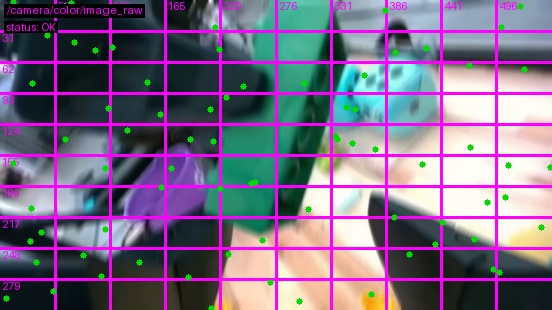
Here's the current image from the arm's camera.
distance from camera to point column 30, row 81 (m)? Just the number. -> 0.085
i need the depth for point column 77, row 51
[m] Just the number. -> 0.091
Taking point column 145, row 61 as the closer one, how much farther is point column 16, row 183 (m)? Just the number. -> 3.917
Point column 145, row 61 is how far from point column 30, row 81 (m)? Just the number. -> 0.035
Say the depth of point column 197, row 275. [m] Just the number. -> 0.071
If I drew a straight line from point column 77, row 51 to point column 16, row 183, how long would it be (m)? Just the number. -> 5.386
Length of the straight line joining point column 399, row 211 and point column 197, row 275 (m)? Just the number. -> 0.062
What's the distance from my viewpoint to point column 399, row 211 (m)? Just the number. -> 0.087
